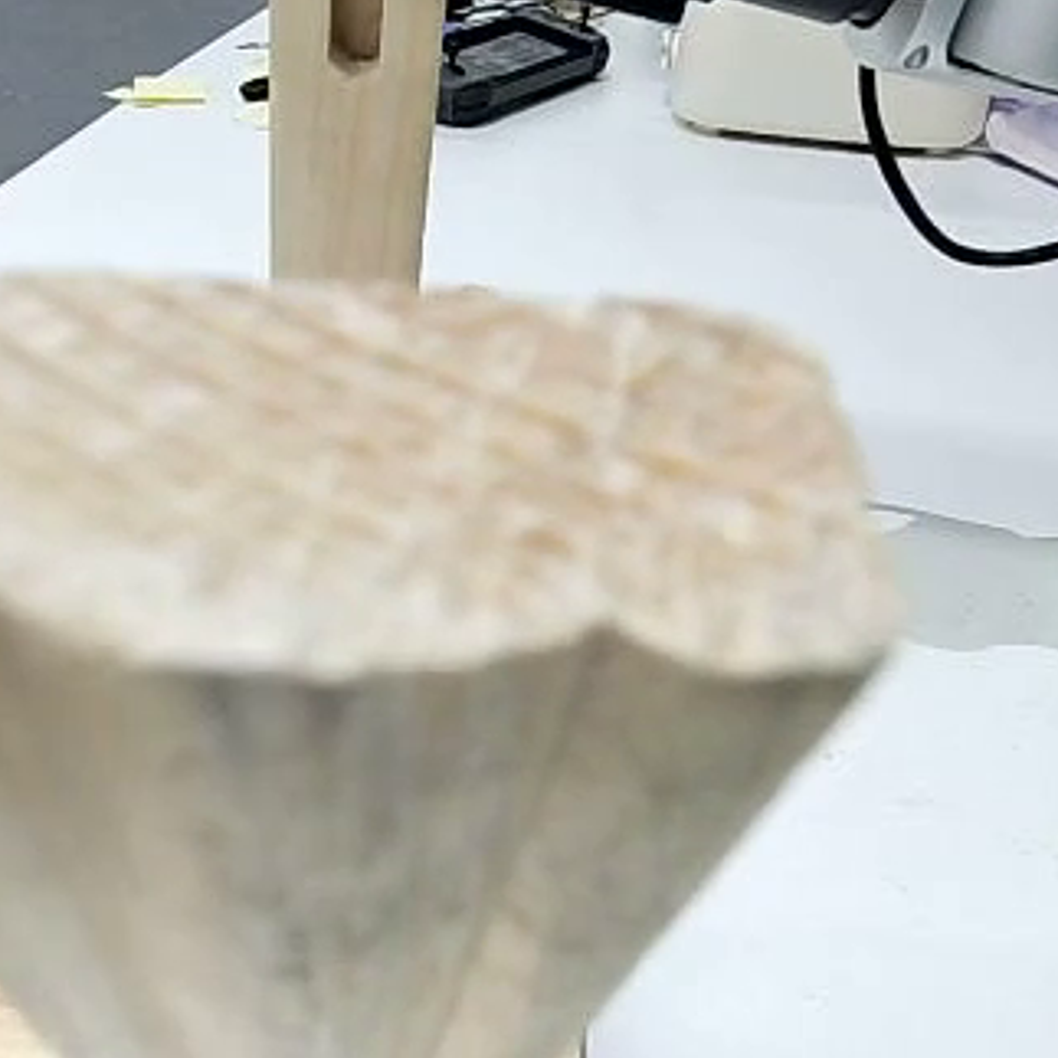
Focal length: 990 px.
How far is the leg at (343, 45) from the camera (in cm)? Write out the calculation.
Real span ~ 2.8 cm
Opposite edges: (274, 43), (438, 49)
Span in pixels = sqrt((438 - 274)**2 + (49 - 43)**2) = 164 px
Depth = focal length * real span / span in pixels = 990 * 2.8 / 164 = 16.9 cm
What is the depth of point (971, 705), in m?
0.317
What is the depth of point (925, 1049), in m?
0.237
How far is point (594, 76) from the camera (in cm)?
78.5
